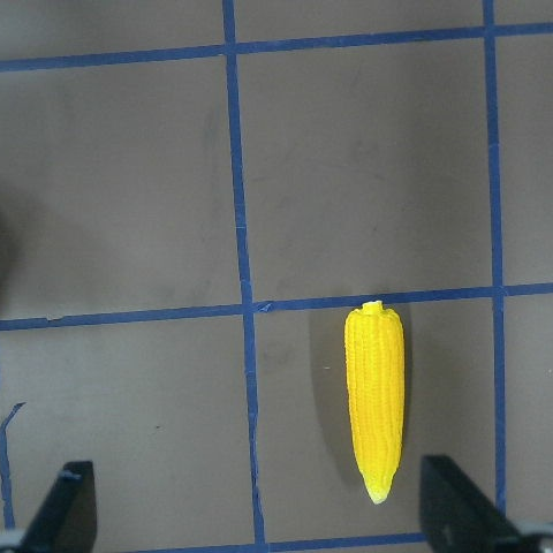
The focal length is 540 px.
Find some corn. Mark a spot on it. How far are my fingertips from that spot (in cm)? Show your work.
Where the fingertips would meet: pixel (254, 470), depth ≈ 16.0 cm
Corn: pixel (375, 333), depth ≈ 46.1 cm
Forward = object depth − fingertip depth = 46.1 − 16.0 = 30.1 cm
Right of the fingertips ≈ 12.7 cm
Down from the fingertips ≈ -1.0 cm
Straight-line distance = √(forward² + right² + down²) = √(30.1² + 12.7² + (-1.0)²) = 32.7 cm
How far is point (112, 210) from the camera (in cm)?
49.6
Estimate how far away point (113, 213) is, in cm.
49.6
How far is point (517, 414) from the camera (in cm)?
51.0
